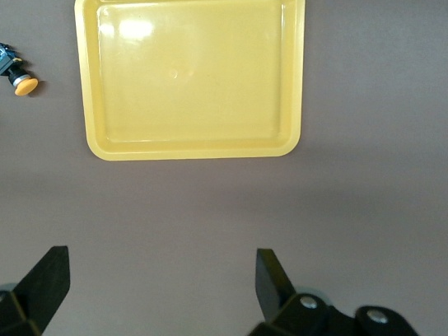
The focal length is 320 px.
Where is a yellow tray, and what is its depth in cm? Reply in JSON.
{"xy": [193, 62], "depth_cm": 50.2}
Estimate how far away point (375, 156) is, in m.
0.53
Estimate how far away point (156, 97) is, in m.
0.52
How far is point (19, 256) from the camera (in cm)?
58.0
